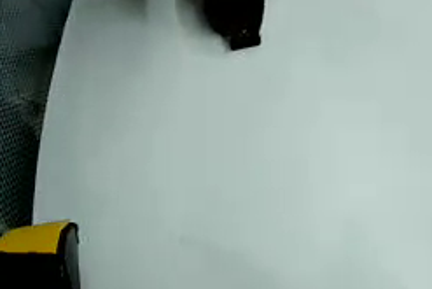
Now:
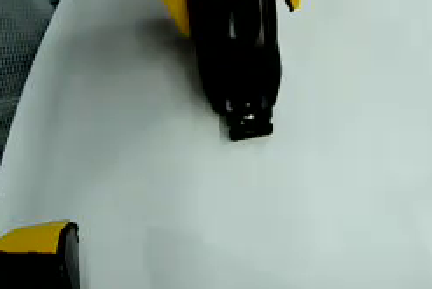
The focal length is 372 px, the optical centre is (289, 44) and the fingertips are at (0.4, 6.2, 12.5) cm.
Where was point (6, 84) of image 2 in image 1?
[39, 48]
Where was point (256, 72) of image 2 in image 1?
[248, 3]
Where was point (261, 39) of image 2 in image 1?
out of view
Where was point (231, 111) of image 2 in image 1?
[230, 34]
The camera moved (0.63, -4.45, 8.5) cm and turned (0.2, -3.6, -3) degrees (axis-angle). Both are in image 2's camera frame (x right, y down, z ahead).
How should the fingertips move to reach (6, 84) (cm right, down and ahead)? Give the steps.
Match in image 1: (39, 48)
Lens distortion: too large to triangulate
Depth by eye ≈ 23.9 cm
Right of the camera ≈ -23.3 cm
Down from the camera ≈ 3.3 cm
From the fingertips = (right, down, depth) - fingertips = (-23.3, 3.3, 23.9) - (0.4, 6.2, 12.5) = (-23.7, -2.9, 11.4) cm
Between the fingers? no
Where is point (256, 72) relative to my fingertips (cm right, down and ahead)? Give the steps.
Match in image 1: (248, 3)
Lens distortion: small
With the camera's turn undone = (248, 3) rotated by (-0.2, 3.6, 3) degrees = (274, 3)
Parallax in y = 3 - 72 = -69 px
Pixels from centre = 3 - 44 = -41 px
Depth = (focal length × move down - pixels from centre × move ahead) / parallax = (372 × (-4.45) - (-41) × 8.5) / (-69) = (-1655.4 - (-348.5)) / (-69) = -1306.9 / (-69) = 18.9 cm
Right of the camera = (x - centre x) × depth / focal length = (256 - 289) × 18.9 / 372 = -1.7 cm
Down from the camera = (y - centre y) × depth / focal length = (72 - 44) × 18.9 / 372 = 1.4 cm
From the fingertips = (right, down, depth) - fingertips = (-1.7, 1.4, 18.9) - (0.4, 6.2, 12.5) = (-2.1, -4.8, 6.4) cm
Between the fingers? no
